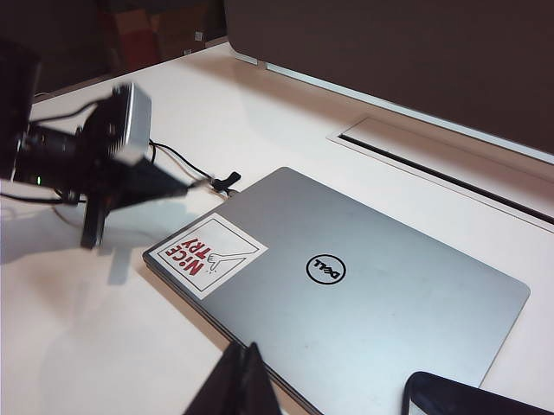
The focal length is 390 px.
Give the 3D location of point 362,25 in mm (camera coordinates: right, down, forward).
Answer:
(134, -302, 660)

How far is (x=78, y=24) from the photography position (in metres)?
2.23

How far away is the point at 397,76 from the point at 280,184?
314 mm

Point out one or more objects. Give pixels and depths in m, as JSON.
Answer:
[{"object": "phone", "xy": [450, 397], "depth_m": 0.288}]

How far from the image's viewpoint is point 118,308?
0.39 m

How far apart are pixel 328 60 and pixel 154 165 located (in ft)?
1.54

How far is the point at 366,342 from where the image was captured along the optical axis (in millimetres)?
337

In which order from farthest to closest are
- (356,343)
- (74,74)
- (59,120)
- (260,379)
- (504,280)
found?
1. (74,74)
2. (59,120)
3. (504,280)
4. (356,343)
5. (260,379)

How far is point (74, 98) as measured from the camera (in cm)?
76.4

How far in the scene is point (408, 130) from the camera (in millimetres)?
664

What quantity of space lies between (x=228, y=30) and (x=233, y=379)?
0.93m

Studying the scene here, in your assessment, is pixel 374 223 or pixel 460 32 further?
pixel 460 32

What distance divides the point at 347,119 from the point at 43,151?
49.1cm

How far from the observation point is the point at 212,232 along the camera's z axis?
443mm

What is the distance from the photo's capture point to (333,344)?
0.34m

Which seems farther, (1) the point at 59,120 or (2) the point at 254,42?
(2) the point at 254,42

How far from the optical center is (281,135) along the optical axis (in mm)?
658

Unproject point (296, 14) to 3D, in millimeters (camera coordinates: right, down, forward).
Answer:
(27, -360, 742)
